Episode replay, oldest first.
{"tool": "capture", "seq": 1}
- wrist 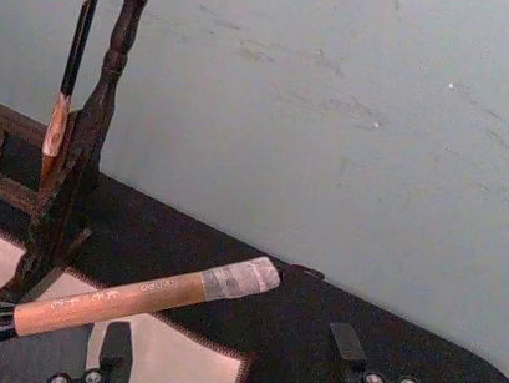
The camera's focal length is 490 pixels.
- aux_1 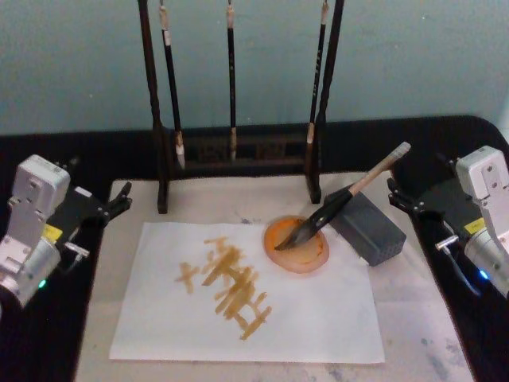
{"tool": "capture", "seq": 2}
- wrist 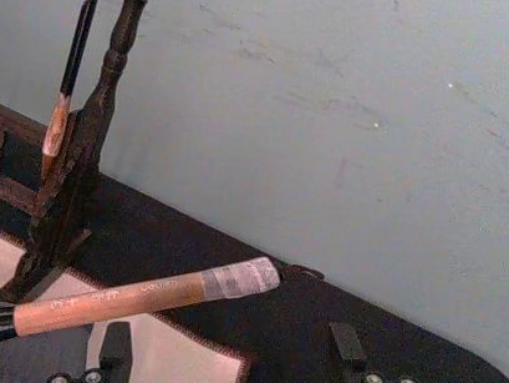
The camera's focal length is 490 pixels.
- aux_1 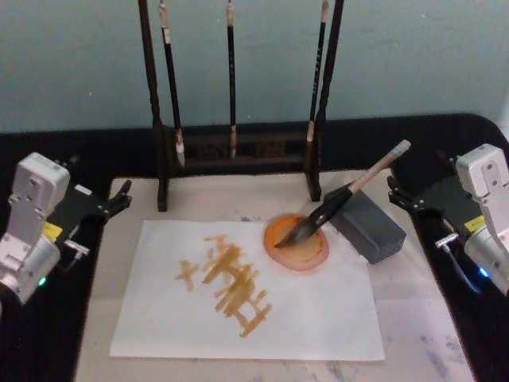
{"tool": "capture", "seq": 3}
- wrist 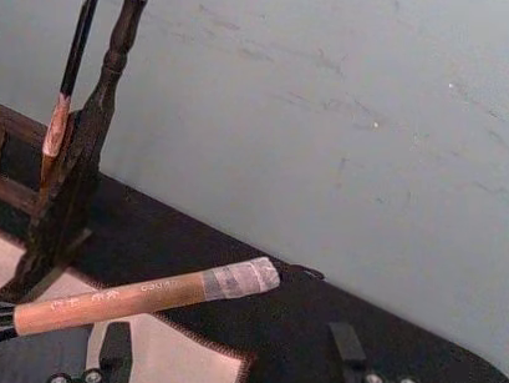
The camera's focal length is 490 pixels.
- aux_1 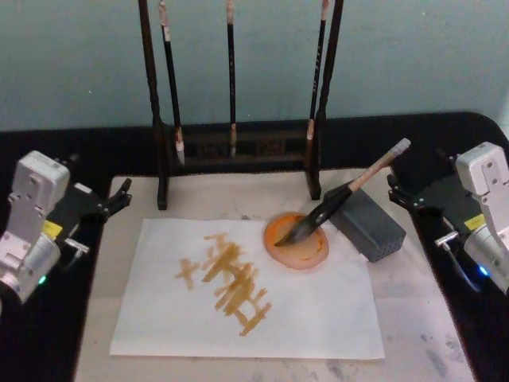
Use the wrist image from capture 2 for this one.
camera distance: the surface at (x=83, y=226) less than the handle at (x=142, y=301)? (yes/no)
No
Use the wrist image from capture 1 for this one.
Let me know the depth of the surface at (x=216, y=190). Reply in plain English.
Close to 47.4 cm.
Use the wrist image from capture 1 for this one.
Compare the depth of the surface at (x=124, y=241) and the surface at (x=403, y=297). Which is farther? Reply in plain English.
I think the surface at (x=403, y=297).
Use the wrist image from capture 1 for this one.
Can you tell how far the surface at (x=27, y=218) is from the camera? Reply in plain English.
It's about 35.9 cm away.
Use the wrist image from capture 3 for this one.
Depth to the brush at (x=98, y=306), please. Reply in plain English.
About 17.1 cm.
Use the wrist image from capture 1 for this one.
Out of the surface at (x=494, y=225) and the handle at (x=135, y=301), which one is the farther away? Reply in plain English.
The surface at (x=494, y=225) is farther.
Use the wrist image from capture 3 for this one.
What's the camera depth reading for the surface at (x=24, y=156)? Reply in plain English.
Around 30.7 cm.
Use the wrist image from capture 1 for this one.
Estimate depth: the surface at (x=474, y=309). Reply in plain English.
The surface at (x=474, y=309) sits about 47.0 cm away.
